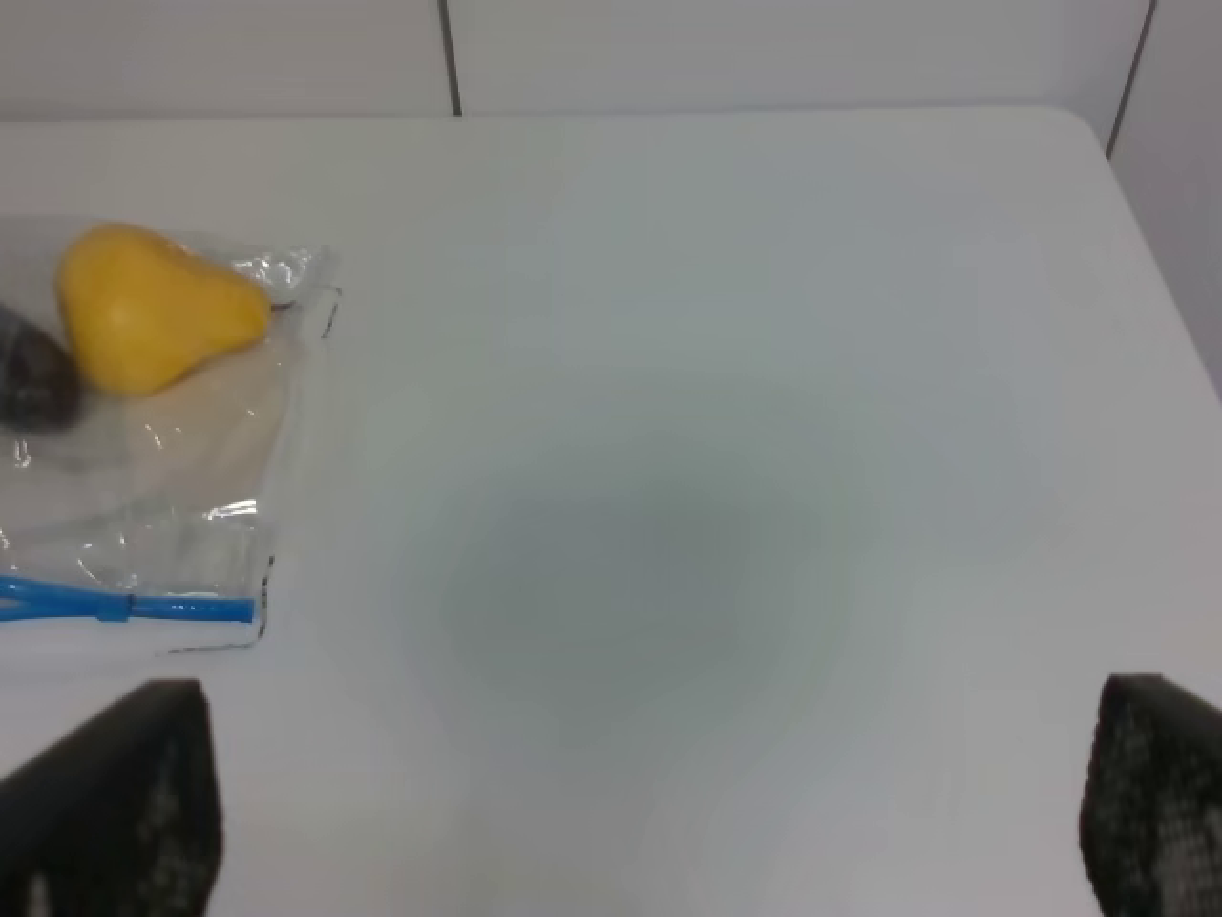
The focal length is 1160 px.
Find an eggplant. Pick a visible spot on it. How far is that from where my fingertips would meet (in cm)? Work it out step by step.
Where the fingertips would meet: pixel (639, 749), depth ≈ 12.0 cm
Eggplant: pixel (37, 373), depth ≈ 50.9 cm
Ahead = object depth - fingertip depth = 50.9 - 12.0 = 38.9 cm
Right of the fingertips ≈ -25.3 cm
Down from the fingertips ≈ -6.7 cm
Straight-line distance = sqrt(ahead^2 + right^2 + down^2) = sqrt(38.9^2 + (-25.3)^2 + (-6.7)^2) = 46.9 cm
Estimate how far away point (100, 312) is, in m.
0.498
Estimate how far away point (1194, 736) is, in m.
0.103
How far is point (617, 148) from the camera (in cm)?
66.0
